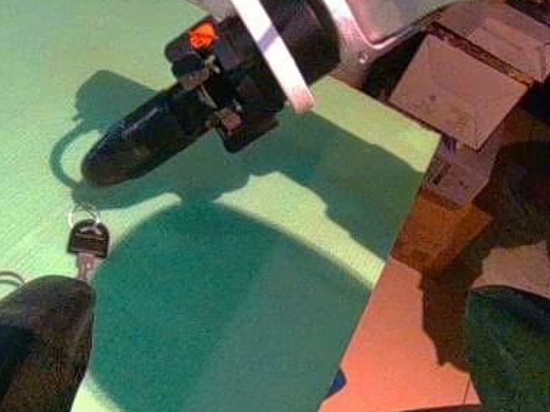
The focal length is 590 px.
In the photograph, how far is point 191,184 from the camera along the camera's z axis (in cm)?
34.0

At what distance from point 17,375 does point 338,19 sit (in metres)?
0.231

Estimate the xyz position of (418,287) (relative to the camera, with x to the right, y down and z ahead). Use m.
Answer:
(0.258, 0.150, 1.068)

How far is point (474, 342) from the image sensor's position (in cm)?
10.4

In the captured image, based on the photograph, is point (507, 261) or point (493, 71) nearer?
point (493, 71)

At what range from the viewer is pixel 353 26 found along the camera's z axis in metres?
0.266

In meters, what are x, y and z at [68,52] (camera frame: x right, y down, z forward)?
(-0.133, -0.099, 0.376)

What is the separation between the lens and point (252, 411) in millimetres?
262

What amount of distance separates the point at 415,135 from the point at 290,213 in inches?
5.48

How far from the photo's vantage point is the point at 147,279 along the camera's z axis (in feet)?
0.945

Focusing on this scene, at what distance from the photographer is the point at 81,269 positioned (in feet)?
0.906

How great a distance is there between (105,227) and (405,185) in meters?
0.207

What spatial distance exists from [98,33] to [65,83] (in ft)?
0.207

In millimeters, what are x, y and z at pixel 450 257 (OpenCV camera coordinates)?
(313, 95, 1071)

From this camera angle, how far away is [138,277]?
0.941 ft

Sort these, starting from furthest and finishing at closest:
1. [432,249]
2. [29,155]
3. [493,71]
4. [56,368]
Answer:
[432,249] → [493,71] → [29,155] → [56,368]

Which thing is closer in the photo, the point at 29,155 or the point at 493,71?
the point at 29,155

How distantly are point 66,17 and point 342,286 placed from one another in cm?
26.0

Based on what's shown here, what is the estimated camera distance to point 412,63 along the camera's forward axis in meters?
0.935

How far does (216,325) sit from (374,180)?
0.533 feet

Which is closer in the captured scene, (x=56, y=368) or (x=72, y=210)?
(x=56, y=368)

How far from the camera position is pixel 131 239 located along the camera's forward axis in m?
0.300

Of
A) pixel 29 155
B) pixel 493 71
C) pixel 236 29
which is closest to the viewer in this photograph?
pixel 236 29
